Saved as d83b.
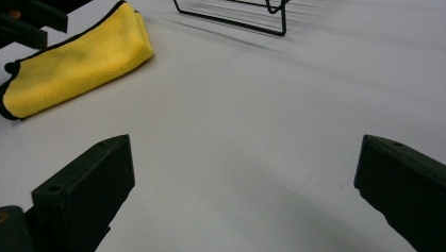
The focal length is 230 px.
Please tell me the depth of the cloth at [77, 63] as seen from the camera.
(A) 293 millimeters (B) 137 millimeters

(A) 293 millimeters

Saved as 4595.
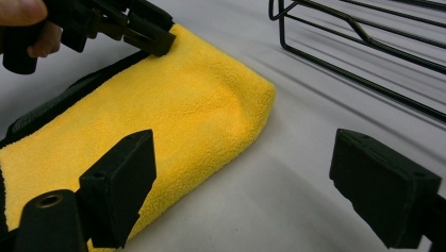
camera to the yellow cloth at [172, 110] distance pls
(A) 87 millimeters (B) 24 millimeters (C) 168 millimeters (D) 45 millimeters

(C) 168 millimeters

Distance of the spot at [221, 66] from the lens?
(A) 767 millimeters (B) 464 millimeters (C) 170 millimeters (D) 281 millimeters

(C) 170 millimeters

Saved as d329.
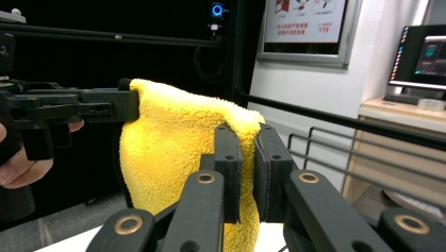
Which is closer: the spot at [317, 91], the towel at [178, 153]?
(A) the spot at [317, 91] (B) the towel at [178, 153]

(B) the towel at [178, 153]

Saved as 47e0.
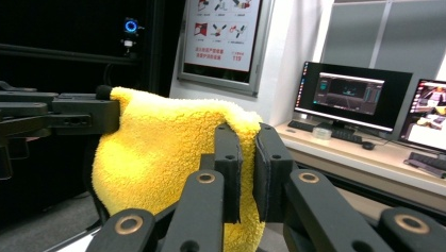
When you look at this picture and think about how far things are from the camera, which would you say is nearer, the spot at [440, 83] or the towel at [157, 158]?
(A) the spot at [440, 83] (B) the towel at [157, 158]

(B) the towel at [157, 158]

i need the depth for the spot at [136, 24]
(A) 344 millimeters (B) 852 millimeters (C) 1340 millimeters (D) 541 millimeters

(C) 1340 millimeters

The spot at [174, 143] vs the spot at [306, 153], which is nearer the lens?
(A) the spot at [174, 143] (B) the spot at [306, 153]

(A) the spot at [174, 143]

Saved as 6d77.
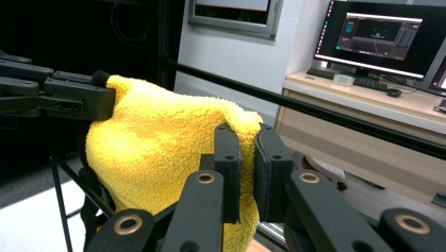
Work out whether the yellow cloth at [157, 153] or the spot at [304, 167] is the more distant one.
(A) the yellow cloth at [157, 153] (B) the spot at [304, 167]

(B) the spot at [304, 167]

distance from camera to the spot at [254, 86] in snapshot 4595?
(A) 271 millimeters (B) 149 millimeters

(B) 149 millimeters

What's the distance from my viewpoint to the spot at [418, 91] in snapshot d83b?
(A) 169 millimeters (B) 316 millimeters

(A) 169 millimeters

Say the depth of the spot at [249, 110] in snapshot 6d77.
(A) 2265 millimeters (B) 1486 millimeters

(B) 1486 millimeters

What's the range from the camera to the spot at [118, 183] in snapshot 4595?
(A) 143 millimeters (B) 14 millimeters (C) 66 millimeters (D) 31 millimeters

(C) 66 millimeters

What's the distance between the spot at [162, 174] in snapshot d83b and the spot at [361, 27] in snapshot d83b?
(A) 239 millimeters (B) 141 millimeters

(A) 239 millimeters

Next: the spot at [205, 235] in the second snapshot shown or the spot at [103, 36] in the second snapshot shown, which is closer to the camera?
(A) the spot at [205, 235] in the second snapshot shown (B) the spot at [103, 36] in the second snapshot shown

(A) the spot at [205, 235] in the second snapshot shown

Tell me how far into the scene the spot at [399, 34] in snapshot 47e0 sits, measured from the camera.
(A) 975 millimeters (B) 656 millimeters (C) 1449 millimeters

(C) 1449 millimeters

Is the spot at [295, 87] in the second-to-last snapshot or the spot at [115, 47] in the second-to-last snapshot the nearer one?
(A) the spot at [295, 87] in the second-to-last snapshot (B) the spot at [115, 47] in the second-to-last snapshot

(B) the spot at [115, 47] in the second-to-last snapshot

